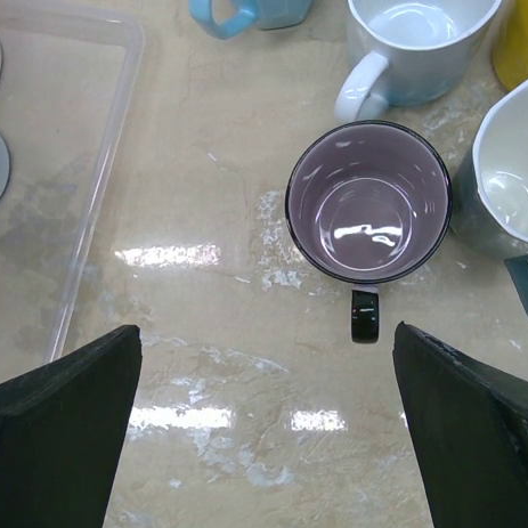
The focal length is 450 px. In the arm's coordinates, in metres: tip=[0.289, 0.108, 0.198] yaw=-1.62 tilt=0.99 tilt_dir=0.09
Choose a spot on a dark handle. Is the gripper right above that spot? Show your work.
Dark handle: pixel (366, 310)
Spot straight below the gripper: (321, 330)
Gap right in the image ≈ 0.032 m
Gap up in the image ≈ 0.012 m
Image right, in the arm's axes = (cos(yaw), sin(yaw)) = (cos(-1.62), sin(-1.62)) = (-0.049, -0.999)
Image up, in the arm's axes = (-sin(yaw), cos(yaw)) = (0.999, -0.049)
Move = gap right · image right + gap up · image up = 0.032 · (-0.049, -0.999) + 0.012 · (0.999, -0.049) = (0.010, -0.033) m
Goal = tip + move = (0.289, 0.108) + (0.010, -0.033) = (0.299, 0.075) m
Distance to move = √(0.010² + (-0.033)²) = 0.034 m
Lined up (within 0.02 m)? 0.034 ≥ 0.02, so no
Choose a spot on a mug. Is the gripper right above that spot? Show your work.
Mug: pixel (368, 191)
Spot straight below the gripper: (321, 330)
Gap right in the image ≈ 0.036 m
Gap up in the image ≈ 0.098 m
Image right, in the arm's axes = (cos(yaw), sin(yaw)) = (cos(-1.62), sin(-1.62)) = (-0.049, -0.999)
Image up, in the arm's axes = (-sin(yaw), cos(yaw)) = (0.999, -0.049)
Move = gap right · image right + gap up · image up = 0.036 · (-0.049, -0.999) + 0.098 · (0.999, -0.049) = (0.096, -0.041) m
Goal = tip + move = (0.289, 0.108) + (0.096, -0.041) = (0.385, 0.067) m
Distance to move = √(0.096² + (-0.041)²) = 0.104 m
Lined up (within 0.02 m)? 0.104 ≥ 0.02, so no
